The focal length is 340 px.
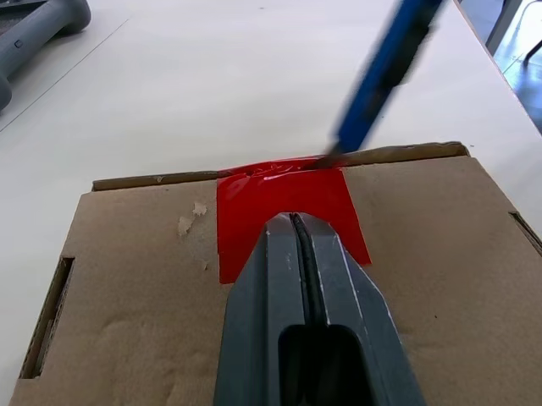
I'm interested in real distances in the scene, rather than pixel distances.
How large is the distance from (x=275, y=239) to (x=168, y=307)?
0.141 feet

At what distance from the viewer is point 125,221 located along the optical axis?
0.372ft

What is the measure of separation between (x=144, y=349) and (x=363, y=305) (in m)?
0.060

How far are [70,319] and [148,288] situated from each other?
0.071 ft

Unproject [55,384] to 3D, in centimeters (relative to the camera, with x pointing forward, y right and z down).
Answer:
(7.9, -5.2, 4.4)

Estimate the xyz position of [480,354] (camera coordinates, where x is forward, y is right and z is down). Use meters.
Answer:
(0.084, 0.054, 0.039)

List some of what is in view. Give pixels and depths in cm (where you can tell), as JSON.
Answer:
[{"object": "red tape", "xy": [255, 199], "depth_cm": 11.5}, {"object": "cutter", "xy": [383, 75]}]

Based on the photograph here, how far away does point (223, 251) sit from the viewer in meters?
0.103

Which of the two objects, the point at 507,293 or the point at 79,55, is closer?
the point at 507,293

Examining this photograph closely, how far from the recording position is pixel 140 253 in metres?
0.106

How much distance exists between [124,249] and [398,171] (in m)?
0.099

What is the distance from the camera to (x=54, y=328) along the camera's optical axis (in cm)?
8.9

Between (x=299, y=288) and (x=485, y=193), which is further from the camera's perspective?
(x=485, y=193)

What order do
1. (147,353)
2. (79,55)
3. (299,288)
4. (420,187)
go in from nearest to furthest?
(299,288) → (147,353) → (420,187) → (79,55)

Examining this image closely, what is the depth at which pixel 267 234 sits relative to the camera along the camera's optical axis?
7.5 cm

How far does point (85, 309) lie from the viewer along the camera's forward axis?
93mm

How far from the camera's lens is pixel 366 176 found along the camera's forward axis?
0.121m

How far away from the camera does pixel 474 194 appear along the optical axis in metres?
0.116
